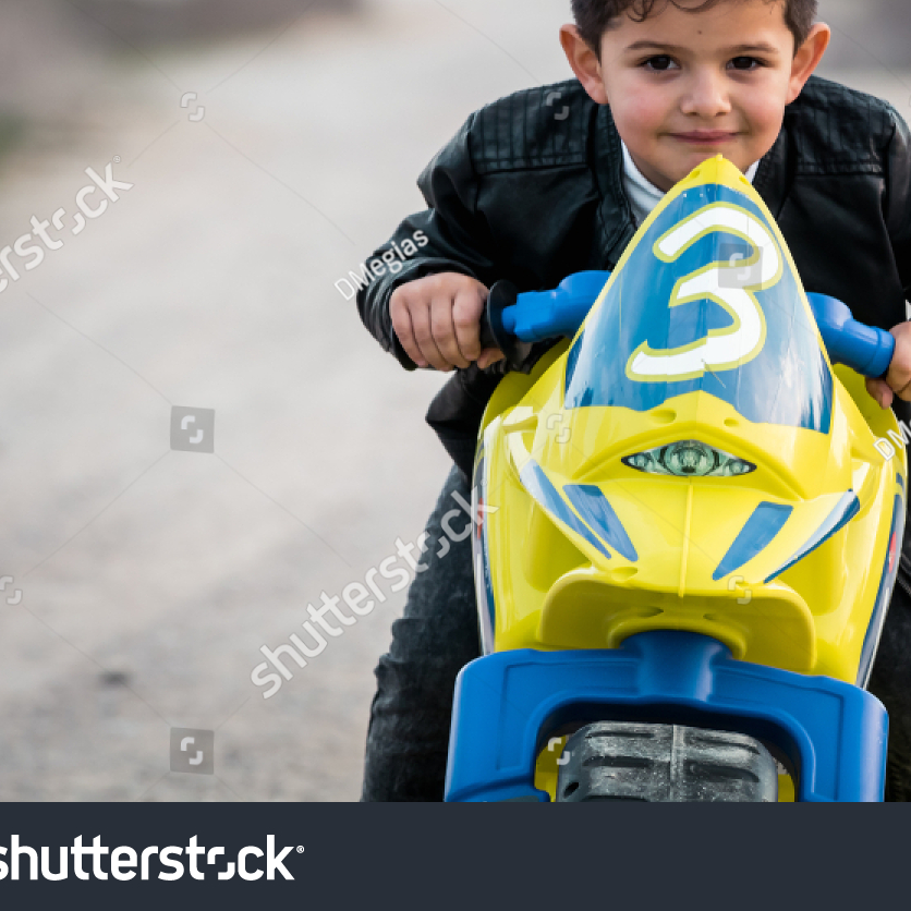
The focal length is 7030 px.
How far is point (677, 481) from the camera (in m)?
3.950
